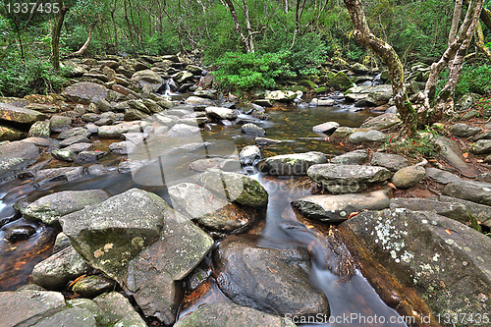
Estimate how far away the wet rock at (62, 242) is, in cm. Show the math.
Opposite edges: (52, 253), (70, 243)
Real span ≈ 26.6 cm
Span in the image = sqrt((70 - 52)^2 + (253 - 243)^2) = 21 px
Focal length ≈ 210 px
Depth = focal length * real span / span in the image = 210 * 26.6 / 21 = 266.0 cm
